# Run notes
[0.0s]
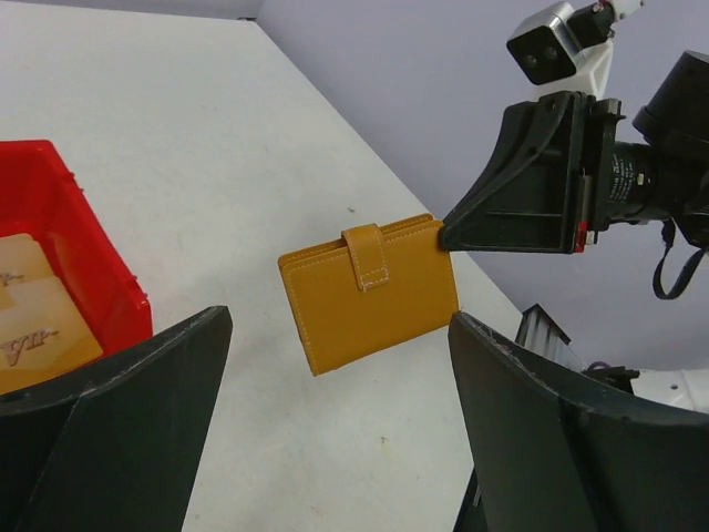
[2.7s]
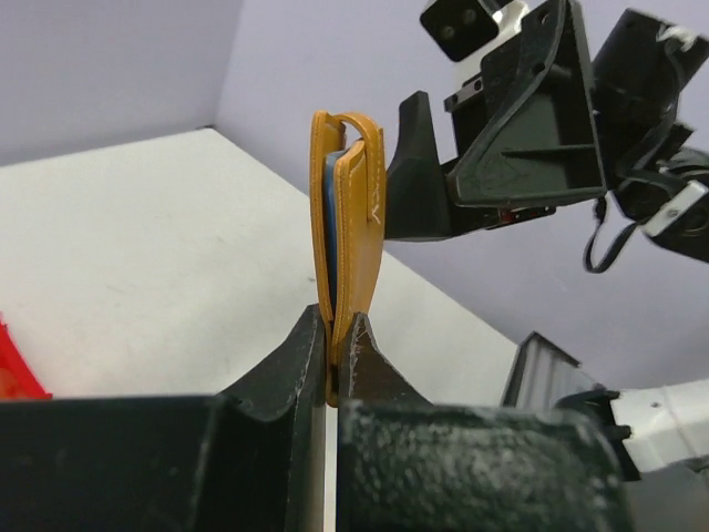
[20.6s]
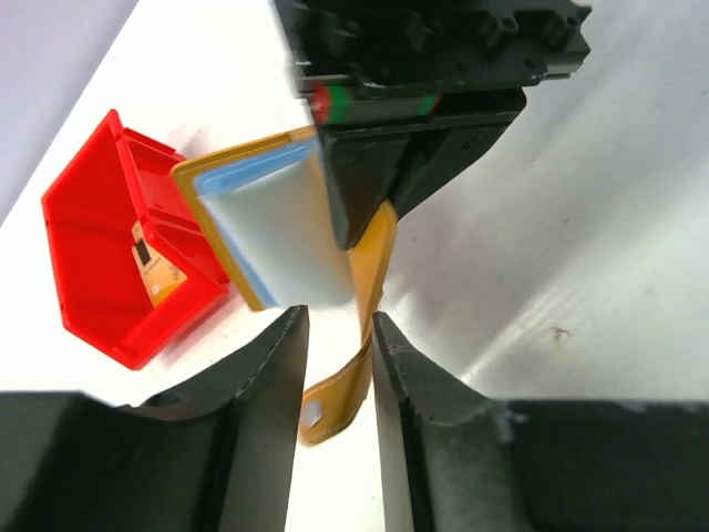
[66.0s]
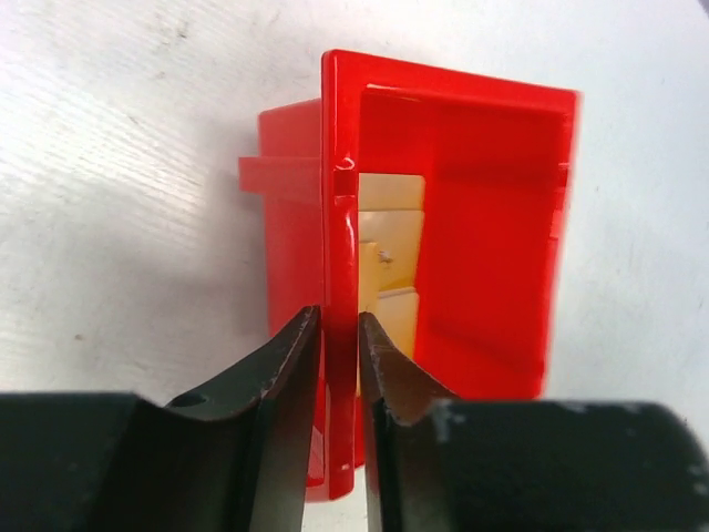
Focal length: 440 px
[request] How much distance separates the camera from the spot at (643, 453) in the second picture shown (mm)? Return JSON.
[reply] {"estimate_mm": 403}
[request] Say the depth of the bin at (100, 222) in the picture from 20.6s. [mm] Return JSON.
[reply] {"estimate_mm": 414}
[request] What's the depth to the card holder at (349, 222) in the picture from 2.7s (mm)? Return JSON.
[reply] {"estimate_mm": 117}
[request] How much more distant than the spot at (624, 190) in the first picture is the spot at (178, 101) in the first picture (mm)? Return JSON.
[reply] {"estimate_mm": 236}
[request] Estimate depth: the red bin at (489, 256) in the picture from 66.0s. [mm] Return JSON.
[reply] {"estimate_mm": 221}
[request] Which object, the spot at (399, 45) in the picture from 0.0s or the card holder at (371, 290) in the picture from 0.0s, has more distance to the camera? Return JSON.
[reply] {"estimate": "spot at (399, 45) in the picture from 0.0s"}
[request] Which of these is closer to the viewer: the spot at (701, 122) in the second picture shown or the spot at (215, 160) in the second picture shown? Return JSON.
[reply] {"estimate": "spot at (701, 122) in the second picture shown"}
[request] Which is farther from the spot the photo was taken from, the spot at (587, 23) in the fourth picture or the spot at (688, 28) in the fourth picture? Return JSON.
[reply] {"estimate": "spot at (688, 28) in the fourth picture"}
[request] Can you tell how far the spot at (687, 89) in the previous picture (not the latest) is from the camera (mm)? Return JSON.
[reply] {"estimate_mm": 216}
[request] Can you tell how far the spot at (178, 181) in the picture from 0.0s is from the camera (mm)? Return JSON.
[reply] {"estimate_mm": 449}
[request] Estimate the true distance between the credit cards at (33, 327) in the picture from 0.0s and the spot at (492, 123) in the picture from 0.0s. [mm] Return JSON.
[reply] {"estimate_mm": 650}
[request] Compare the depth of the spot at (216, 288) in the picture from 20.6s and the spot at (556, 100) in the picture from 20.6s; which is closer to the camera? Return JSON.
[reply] {"estimate": "spot at (556, 100) in the picture from 20.6s"}
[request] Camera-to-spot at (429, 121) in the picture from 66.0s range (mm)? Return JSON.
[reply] {"estimate_mm": 203}
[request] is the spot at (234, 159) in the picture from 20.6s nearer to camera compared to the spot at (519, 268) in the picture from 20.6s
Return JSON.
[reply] {"estimate": true}
